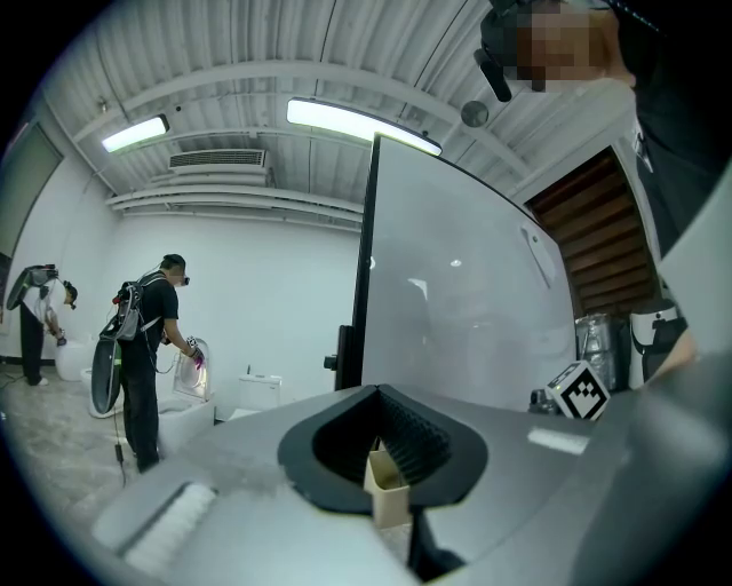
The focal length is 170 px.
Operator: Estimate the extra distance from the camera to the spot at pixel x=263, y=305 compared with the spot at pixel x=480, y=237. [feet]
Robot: 4.7 ft
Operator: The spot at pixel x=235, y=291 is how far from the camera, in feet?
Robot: 5.8 ft
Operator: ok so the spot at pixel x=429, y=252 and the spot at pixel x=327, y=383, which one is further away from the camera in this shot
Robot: the spot at pixel x=327, y=383
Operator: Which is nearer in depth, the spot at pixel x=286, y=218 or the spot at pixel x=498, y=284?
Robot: the spot at pixel x=498, y=284
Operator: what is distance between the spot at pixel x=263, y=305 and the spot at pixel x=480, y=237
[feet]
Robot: 7.0 ft
